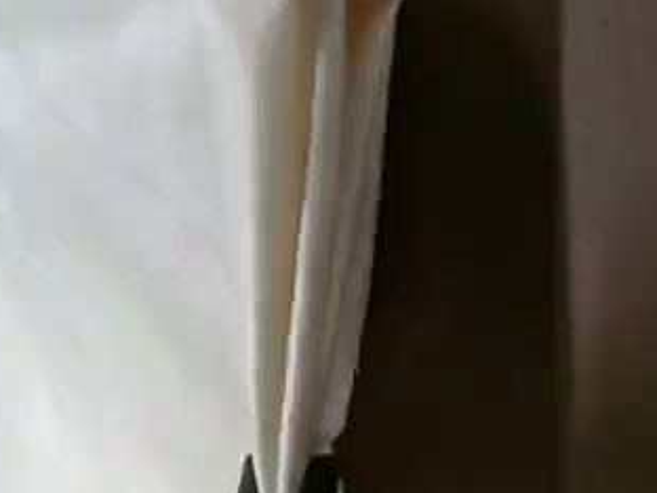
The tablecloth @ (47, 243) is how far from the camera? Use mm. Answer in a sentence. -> The camera is separated from the tablecloth @ (47, 243) by 201 mm.
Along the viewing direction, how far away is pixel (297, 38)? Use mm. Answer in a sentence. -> In this image, the depth of pixel (297, 38) is roughly 116 mm.
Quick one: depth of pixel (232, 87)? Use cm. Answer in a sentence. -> Measured from the camera, pixel (232, 87) is 12.9 cm away.
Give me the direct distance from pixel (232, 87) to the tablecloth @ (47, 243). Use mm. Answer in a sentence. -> Pixel (232, 87) and the tablecloth @ (47, 243) are 93 mm apart.
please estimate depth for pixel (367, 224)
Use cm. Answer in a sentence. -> Pixel (367, 224) sits 13.1 cm from the camera.
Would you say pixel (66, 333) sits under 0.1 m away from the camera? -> No
